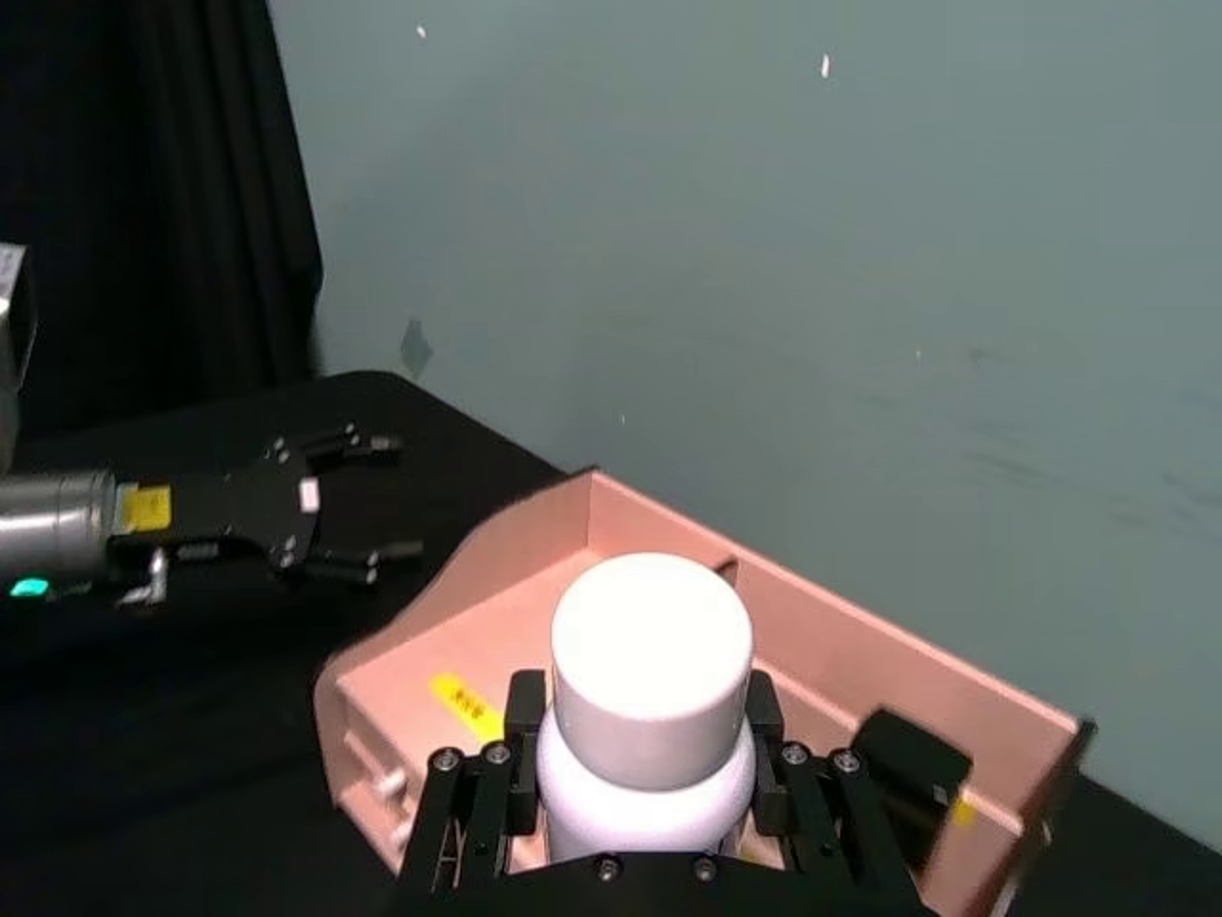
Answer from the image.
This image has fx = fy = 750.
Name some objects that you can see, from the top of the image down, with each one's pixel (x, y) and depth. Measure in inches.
black curtain: [151, 176]; 35.3 in
pink storage box: [436, 677]; 14.5 in
black plastic object: [919, 776]; 9.9 in

